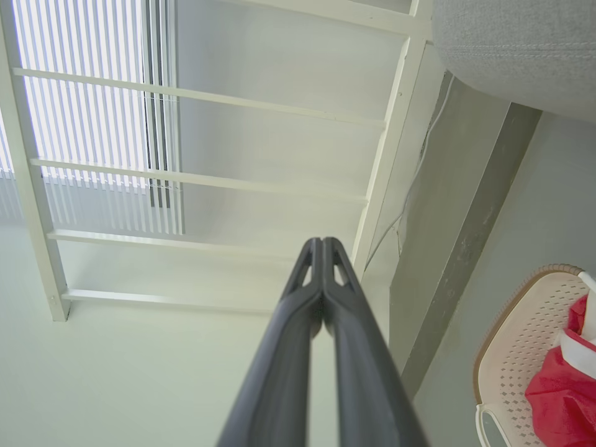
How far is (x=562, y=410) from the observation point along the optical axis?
36.2 cm

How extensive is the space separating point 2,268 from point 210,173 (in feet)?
2.415

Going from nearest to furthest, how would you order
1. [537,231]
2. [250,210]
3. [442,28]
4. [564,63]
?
[564,63] → [442,28] → [537,231] → [250,210]

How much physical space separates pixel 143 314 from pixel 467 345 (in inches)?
35.67

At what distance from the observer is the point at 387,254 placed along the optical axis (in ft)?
3.417

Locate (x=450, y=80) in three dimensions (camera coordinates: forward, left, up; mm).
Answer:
(750, -394, 370)

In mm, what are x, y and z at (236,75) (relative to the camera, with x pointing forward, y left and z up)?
(871, 177, 427)

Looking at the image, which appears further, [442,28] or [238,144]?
[238,144]

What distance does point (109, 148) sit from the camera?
84.5cm

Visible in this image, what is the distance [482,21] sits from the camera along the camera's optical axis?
250 mm

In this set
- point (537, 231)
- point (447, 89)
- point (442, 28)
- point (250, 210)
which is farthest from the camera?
point (250, 210)

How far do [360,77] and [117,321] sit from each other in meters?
1.033

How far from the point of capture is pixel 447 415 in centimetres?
72.5

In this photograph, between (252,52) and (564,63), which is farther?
(252,52)

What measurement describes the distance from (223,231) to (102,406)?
1.966 ft

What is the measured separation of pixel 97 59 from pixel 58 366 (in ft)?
2.772

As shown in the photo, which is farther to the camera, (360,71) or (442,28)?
(360,71)

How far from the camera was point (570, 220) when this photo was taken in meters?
0.460

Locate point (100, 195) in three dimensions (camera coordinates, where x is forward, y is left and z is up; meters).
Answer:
(0.957, 0.616, 0.088)

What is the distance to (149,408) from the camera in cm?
83.9

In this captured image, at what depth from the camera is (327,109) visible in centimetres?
90.6

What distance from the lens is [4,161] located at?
3.177 feet

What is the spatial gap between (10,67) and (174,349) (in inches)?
31.18
